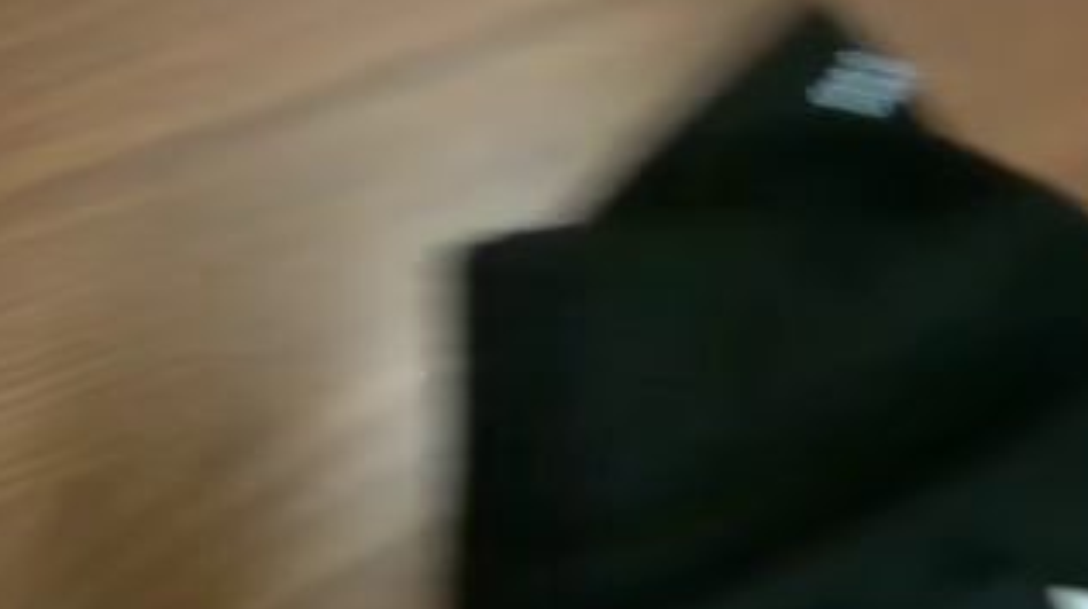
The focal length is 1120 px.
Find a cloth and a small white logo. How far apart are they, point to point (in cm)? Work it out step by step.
Cloth: pixel (845, 514), depth ≈ 30.6 cm
Small white logo: pixel (869, 84), depth ≈ 34.4 cm
Difference across the image ≈ 13.2 cm
Depth difference = 34.4 − 30.6 = 3.8 cm
Total distance = √(difference across the image² + depth difference²) = √(13.2² + 3.8²) = 13.7 cm
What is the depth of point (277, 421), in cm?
34.6
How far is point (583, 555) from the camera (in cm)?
30.7
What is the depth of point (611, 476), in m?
0.306
